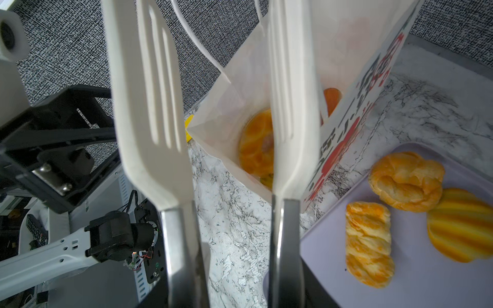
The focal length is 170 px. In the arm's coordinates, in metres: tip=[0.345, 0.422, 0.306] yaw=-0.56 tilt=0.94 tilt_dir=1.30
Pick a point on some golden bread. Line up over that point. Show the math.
Golden bread: pixel (404, 177)
Spot straight below the gripper: (241, 247)
Offset right in the picture: about 0.175 m
Offset up in the picture: about 0.078 m
Picture right, in the arm's axes = (cos(yaw), sin(yaw)) = (cos(-0.56), sin(-0.56)) = (0.847, -0.531)
Picture up, in the arm's axes = (-sin(yaw), cos(yaw)) = (0.531, 0.847)
Move = offset right * picture right + offset up * picture up = 0.175 * (0.847, -0.531) + 0.078 * (0.531, 0.847) = (0.190, -0.027) m
Goal = tip + move = (0.345, 0.422) + (0.190, -0.027) = (0.535, 0.395) m
Length of the move = sqrt(0.190^2 + (-0.027)^2) = 0.192 m
Lined up to begin with (within 0.02 m)? 0.192 >= 0.02, so no
